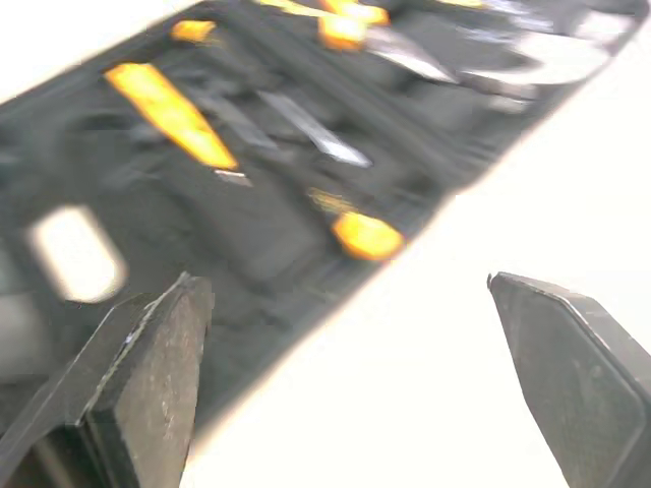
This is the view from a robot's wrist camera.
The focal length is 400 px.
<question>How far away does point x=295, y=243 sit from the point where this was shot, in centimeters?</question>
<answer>About 18.6cm</answer>
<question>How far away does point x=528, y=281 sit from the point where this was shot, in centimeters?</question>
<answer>About 8.7cm</answer>
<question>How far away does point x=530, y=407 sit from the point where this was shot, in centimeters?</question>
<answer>About 8.3cm</answer>
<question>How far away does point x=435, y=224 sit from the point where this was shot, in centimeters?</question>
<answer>About 17.7cm</answer>
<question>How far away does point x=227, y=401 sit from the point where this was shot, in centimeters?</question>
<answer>About 15.0cm</answer>
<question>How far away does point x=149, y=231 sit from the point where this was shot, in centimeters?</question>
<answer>About 19.2cm</answer>
